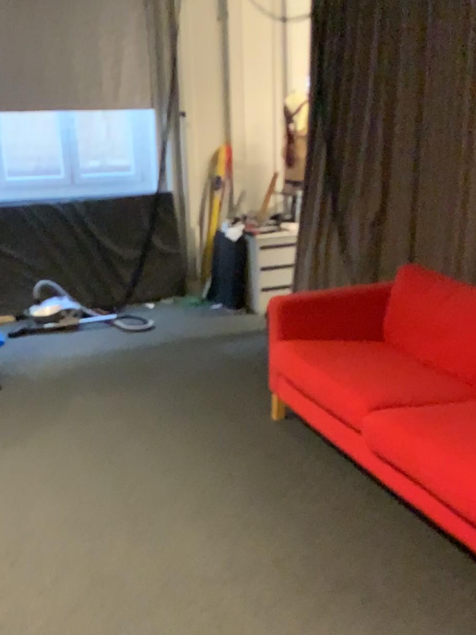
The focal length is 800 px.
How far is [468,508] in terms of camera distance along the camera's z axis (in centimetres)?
243

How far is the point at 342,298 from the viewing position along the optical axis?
13.2ft

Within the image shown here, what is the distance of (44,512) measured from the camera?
3.14m

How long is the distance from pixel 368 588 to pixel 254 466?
1.04 m

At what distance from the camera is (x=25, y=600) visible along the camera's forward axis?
8.36 feet

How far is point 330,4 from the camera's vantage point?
4.97 m

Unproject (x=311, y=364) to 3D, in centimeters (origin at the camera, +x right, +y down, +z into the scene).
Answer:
(33, 21, 360)

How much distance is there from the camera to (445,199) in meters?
4.27

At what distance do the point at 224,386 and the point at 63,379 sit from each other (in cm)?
96

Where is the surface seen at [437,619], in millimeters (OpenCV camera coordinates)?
(608, 919, 2376)

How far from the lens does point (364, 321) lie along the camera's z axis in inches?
158

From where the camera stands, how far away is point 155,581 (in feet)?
8.64

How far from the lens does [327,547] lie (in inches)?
111

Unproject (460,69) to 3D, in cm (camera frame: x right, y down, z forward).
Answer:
(111, -123, 404)

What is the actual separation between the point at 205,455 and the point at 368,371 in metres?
0.84
